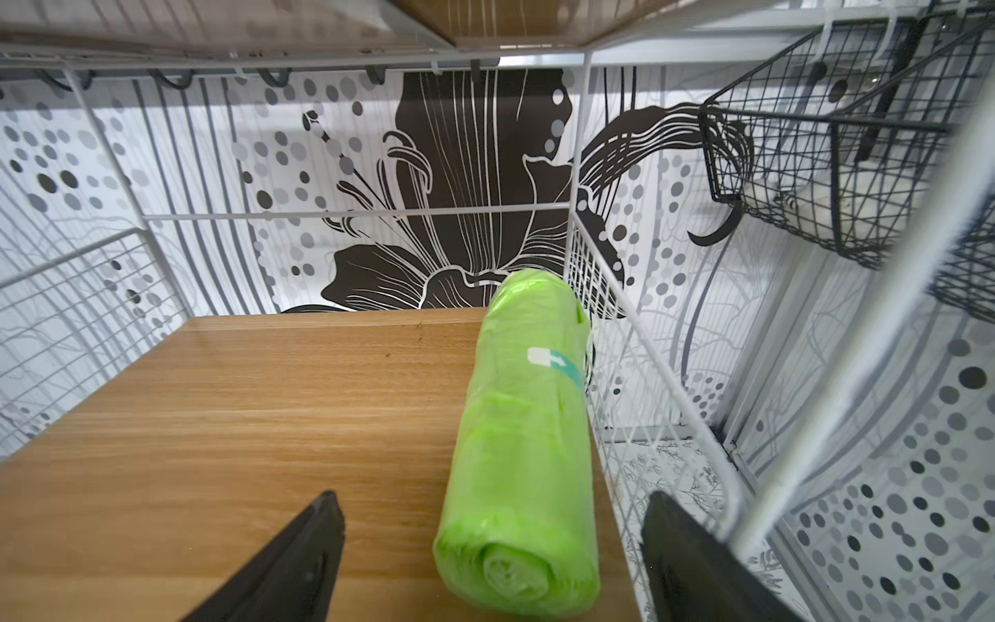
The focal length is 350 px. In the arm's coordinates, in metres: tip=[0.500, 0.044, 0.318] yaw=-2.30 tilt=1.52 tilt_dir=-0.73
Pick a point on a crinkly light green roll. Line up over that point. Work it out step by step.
Crinkly light green roll: pixel (516, 447)
Where the gripper would land: (494, 510)
Gap right in the picture ~ 0.007 m
Gap up in the picture ~ 0.016 m
Picture right, in the arm's axes = (cos(yaw), sin(yaw)) = (cos(-2.30), sin(-2.30)) = (-0.666, -0.746)
Picture up, in the arm's axes = (-sin(yaw), cos(yaw)) = (0.746, -0.666)
Move = gap right * picture right + gap up * picture up = 0.007 * (-0.666, -0.746) + 0.016 * (0.746, -0.666) = (0.007, -0.016) m
Goal = tip + move = (0.500, 0.044) + (0.007, -0.016) = (0.507, 0.028) m
Length of the move = sqrt(0.007**2 + (-0.016)**2) = 0.017 m
Lined up to begin with (within 0.02 m)? 0.017 < 0.02, so yes
